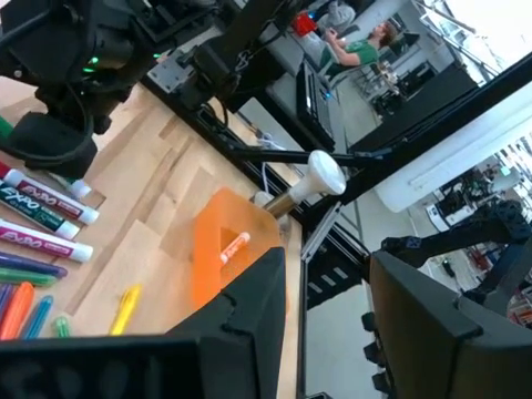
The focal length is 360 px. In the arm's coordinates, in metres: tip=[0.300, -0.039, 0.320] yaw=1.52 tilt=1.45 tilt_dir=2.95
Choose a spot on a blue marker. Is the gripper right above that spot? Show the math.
Blue marker: at (37, 319)
Where the gripper would land: below the picture
Gap right in the picture ≈ -0.032 m
Gap up in the picture ≈ 0.128 m
Picture right, in the arm's axes = (cos(yaw), sin(yaw)) = (cos(1.52), sin(1.52)) = (0.051, 0.999)
Picture up, in the arm's axes = (-sin(yaw), cos(yaw)) = (-0.999, 0.051)
Move = gap right × picture right + gap up × picture up = -0.032 × (0.051, 0.999) + 0.128 × (-0.999, 0.051) = (-0.130, -0.025) m
Target = tip + move = (0.300, -0.039) + (-0.130, -0.025) = (0.170, -0.064) m
Distance to move = √((-0.130)² + (-0.025)²) = 0.132 m
Lined up (within 0.02 m)? 0.132 ≥ 0.02, so no
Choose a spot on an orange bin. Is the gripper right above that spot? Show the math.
Orange bin: at (210, 275)
Where the gripper would land: below the picture
Gap right in the picture ≈ 0.096 m
Gap up in the picture ≈ 0.269 m
Picture right, in the arm's axes = (cos(yaw), sin(yaw)) = (cos(1.52), sin(1.52)) = (0.051, 0.999)
Picture up, in the arm's axes = (-sin(yaw), cos(yaw)) = (-0.999, 0.051)
Move = gap right × picture right + gap up × picture up = 0.096 × (0.051, 0.999) + 0.269 × (-0.999, 0.051) = (-0.264, 0.110) m
Target = tip + move = (0.300, -0.039) + (-0.264, 0.110) = (0.036, 0.071) m
Distance to move = √((-0.264)² + 0.110²) = 0.286 m
Lined up (within 0.02 m)? 0.286 ≥ 0.02, so no
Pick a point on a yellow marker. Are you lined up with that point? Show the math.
Yellow marker: at (131, 297)
Where the gripper would land: below the picture
Gap right in the picture ≈ 0.030 m
Gap up in the picture ≈ 0.199 m
Picture right, in the arm's axes = (cos(yaw), sin(yaw)) = (cos(1.52), sin(1.52)) = (0.051, 0.999)
Picture up, in the arm's axes = (-sin(yaw), cos(yaw)) = (-0.999, 0.051)
Move = gap right × picture right + gap up × picture up = 0.030 × (0.051, 0.999) + 0.199 × (-0.999, 0.051) = (-0.197, 0.040) m
Target = tip + move = (0.300, -0.039) + (-0.197, 0.040) = (0.103, 0.001) m
Distance to move = √((-0.197)² + 0.040²) = 0.201 m
Lined up (within 0.02 m)? 0.201 ≥ 0.02, so no
